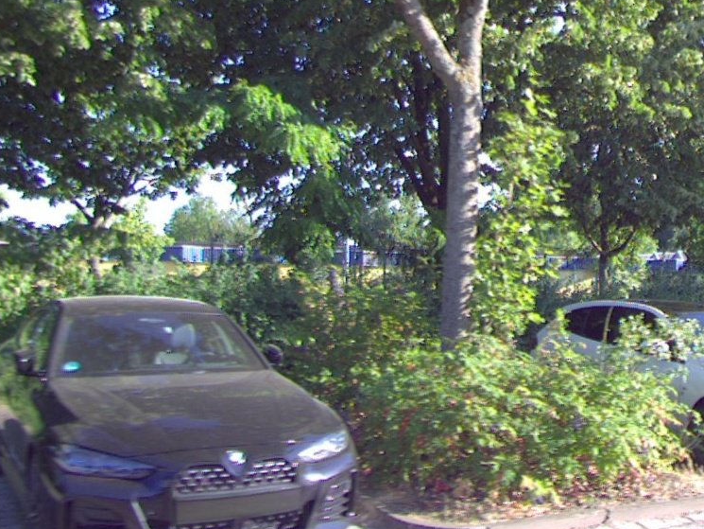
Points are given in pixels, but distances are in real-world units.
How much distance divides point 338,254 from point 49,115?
765cm

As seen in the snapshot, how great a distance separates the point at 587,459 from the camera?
724 centimetres

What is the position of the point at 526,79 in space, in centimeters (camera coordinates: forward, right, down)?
(837, 161, -162)

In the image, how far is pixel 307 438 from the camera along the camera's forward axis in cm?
567

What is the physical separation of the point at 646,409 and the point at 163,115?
8.12m

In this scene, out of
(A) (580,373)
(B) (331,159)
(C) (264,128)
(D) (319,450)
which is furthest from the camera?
(B) (331,159)

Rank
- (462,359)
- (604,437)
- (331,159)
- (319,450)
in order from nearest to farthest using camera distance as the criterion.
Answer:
(319,450) < (604,437) < (462,359) < (331,159)

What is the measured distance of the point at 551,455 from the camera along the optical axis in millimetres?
6609

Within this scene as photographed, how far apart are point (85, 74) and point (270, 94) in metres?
8.03

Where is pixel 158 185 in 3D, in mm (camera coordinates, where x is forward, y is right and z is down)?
(34991, -6843, -2737)

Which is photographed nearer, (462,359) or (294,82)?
(462,359)

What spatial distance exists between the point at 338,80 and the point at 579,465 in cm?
927

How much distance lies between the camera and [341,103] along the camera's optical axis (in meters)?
13.6

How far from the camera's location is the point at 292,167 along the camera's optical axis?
46.7ft

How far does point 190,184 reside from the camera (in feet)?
117

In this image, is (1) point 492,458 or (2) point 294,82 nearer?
(1) point 492,458

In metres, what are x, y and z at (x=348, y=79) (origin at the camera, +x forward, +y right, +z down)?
(13.90, 0.00, -2.60)

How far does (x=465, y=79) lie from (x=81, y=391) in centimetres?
406

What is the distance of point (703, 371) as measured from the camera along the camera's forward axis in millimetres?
8161

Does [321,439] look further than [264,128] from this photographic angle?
No

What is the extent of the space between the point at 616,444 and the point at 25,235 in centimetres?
905

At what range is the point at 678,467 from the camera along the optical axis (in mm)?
7463

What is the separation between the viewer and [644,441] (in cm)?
696
